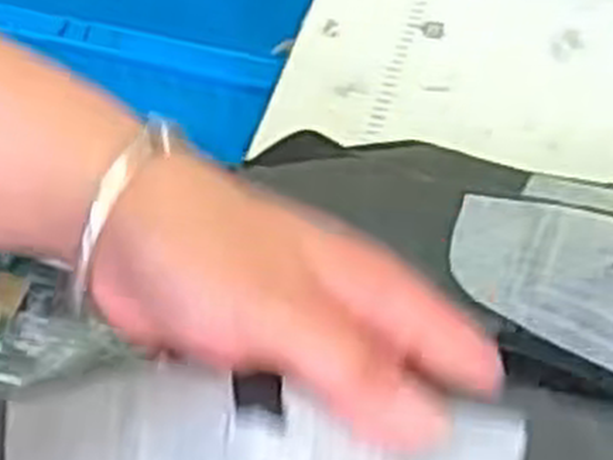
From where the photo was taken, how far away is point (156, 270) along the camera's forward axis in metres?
0.32

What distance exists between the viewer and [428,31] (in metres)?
0.58

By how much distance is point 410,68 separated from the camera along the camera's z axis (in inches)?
22.39

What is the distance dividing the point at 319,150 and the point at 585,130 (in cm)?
12.6

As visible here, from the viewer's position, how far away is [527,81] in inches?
21.87

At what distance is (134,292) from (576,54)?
1.036ft

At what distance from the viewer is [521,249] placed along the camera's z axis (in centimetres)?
46.0

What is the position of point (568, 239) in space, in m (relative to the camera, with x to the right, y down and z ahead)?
(0.104, 0.004, 0.456)

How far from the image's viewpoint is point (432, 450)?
1.056 feet

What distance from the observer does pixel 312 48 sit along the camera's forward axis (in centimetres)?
58.4

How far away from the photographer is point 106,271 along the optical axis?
329 mm

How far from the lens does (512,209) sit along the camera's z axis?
0.48 meters

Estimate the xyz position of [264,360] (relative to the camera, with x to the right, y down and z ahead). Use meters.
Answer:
(-0.012, 0.037, 0.318)

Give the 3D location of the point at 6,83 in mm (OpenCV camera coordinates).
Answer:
(-85, -41, 321)

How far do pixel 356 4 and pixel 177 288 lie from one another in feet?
1.01
